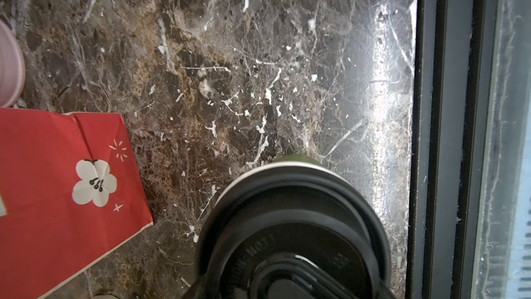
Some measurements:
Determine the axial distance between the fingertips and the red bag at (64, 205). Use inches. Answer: approx. 2.2 inches
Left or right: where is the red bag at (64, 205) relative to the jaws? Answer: left
